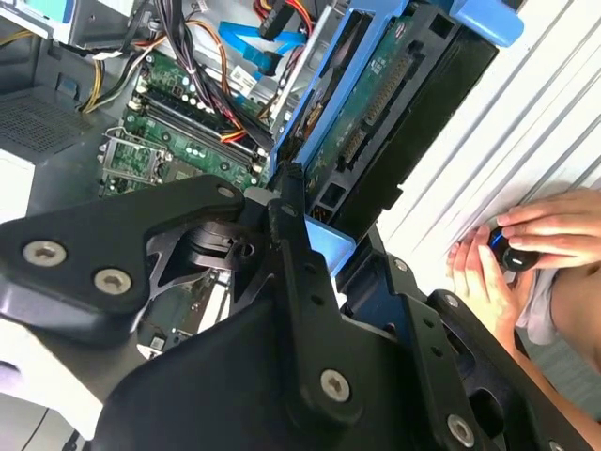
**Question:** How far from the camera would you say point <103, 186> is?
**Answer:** 0.470 m from the camera.

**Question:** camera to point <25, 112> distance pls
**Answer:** It's about 0.355 m away.

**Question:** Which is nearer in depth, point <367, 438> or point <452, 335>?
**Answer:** Point <367, 438>, it seems.

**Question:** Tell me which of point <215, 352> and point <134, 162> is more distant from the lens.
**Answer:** Point <134, 162> is farther.

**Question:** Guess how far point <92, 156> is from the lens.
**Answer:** 0.408 m.

